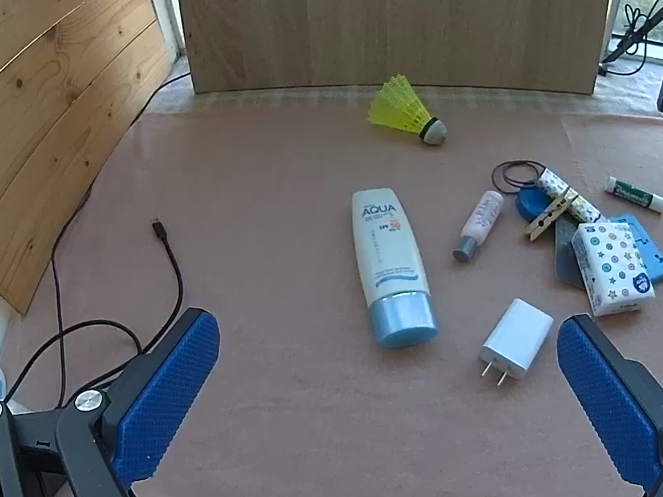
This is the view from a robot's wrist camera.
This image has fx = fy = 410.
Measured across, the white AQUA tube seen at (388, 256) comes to 0.047 m.
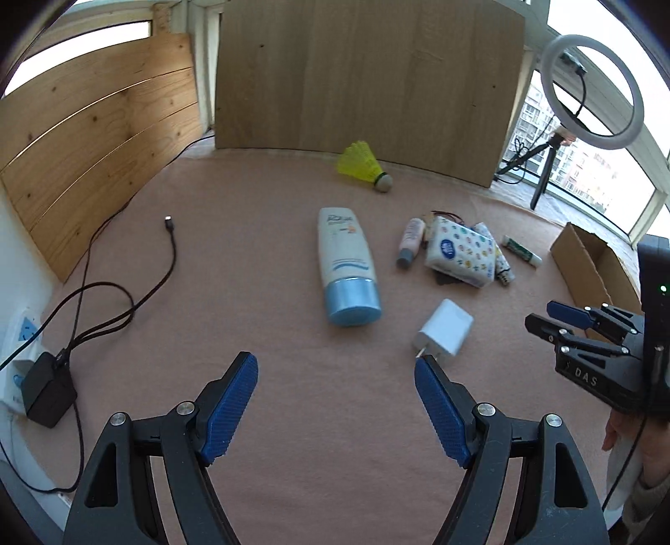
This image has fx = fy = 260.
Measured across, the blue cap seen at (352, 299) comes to 0.042 m.
